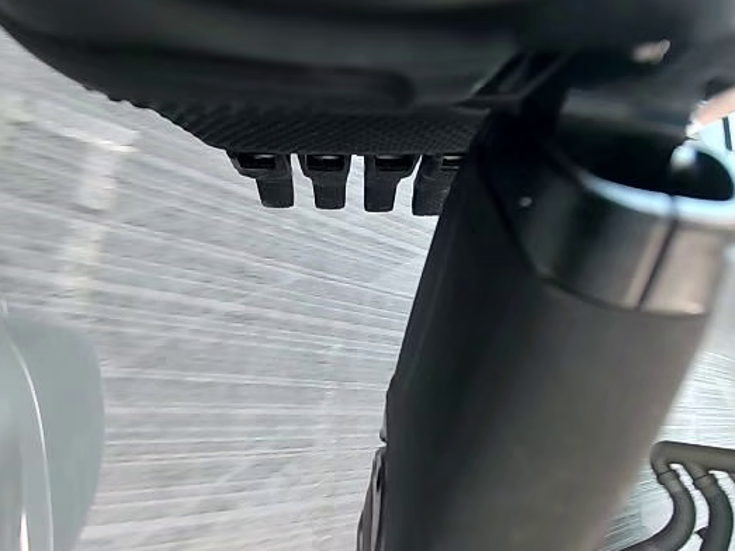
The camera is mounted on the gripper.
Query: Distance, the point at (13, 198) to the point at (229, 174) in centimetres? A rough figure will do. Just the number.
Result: 29
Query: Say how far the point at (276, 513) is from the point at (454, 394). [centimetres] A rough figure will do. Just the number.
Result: 76
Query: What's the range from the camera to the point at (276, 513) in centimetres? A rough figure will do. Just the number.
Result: 70
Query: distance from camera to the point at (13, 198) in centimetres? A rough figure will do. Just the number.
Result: 50
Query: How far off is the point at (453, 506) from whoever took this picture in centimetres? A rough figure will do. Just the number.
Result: 6
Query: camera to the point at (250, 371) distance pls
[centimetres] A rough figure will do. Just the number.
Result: 69
